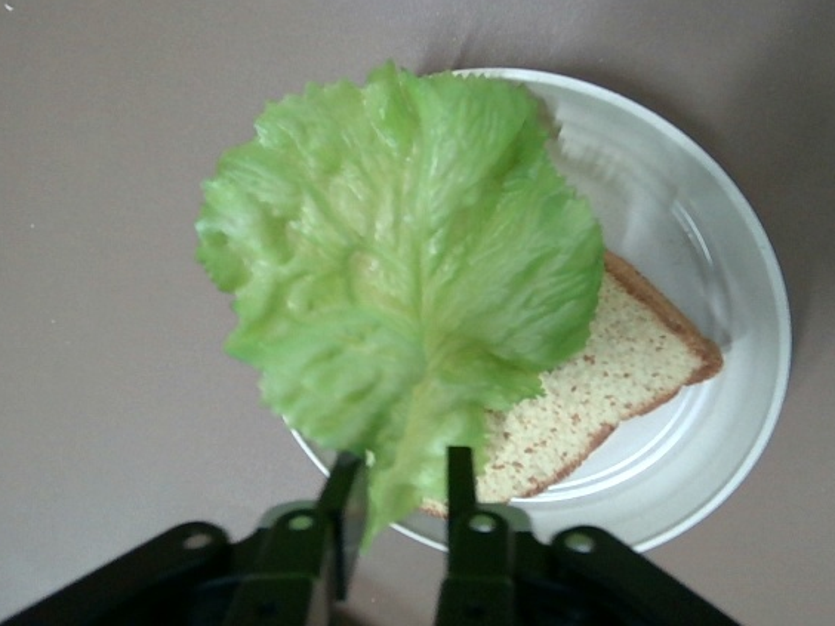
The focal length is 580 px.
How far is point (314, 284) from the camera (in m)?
0.15
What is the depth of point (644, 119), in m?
0.17
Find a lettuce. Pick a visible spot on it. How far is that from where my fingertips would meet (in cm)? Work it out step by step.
Where the fingertips would meet: at (408, 481), depth ≈ 16.4 cm
Lettuce: at (406, 273), depth ≈ 15.3 cm
Ahead = object depth − fingertip depth = 15.3 − 16.4 = -1.1 cm
Right of the fingertips ≈ 0.0 cm
Down from the fingertips ≈ -6.0 cm
Straight-line distance = √(ahead² + right² + down²) = √((-1.1)² + 0.0² + (-6.0)²) = 6.1 cm
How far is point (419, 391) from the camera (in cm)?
15.1
